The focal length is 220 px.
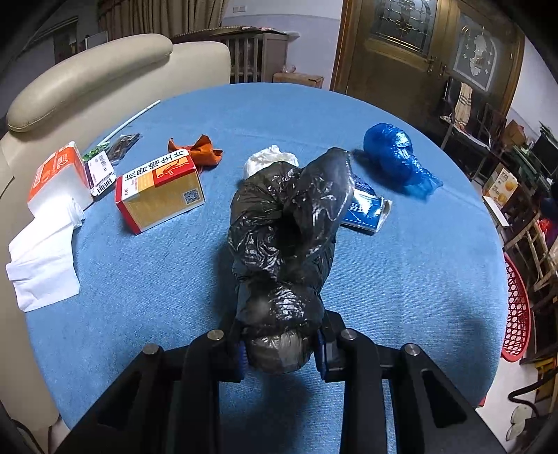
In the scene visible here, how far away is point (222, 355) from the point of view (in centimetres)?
7.1

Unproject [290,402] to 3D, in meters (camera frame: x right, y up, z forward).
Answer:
(0.008, -0.105, 0.109)

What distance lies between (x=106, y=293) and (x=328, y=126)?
408 millimetres

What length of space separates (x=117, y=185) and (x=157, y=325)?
5.33 inches

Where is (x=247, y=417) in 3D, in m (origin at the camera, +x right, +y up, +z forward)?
(-0.020, -0.113, 0.101)

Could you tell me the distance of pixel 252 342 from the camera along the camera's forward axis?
78 mm

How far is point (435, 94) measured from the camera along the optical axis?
148.4cm

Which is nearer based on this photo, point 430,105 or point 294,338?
point 294,338

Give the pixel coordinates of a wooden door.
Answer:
[422,52]

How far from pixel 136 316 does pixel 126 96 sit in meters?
0.57

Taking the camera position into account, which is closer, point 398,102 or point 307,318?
point 307,318

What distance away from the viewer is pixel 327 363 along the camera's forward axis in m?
0.07

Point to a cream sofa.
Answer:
(105, 80)

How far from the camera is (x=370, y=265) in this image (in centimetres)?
17.6

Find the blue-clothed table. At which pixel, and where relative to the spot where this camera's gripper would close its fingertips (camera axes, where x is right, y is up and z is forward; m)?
[265,115], offset (-0.024, 0.269, 0.228)

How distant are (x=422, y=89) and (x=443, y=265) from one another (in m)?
2.60

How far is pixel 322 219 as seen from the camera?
0.07m

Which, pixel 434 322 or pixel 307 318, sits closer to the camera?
pixel 307 318

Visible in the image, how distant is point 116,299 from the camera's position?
0.455 feet

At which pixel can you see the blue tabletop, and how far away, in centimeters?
(419, 279), 16.8 centimeters

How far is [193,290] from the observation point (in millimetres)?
153
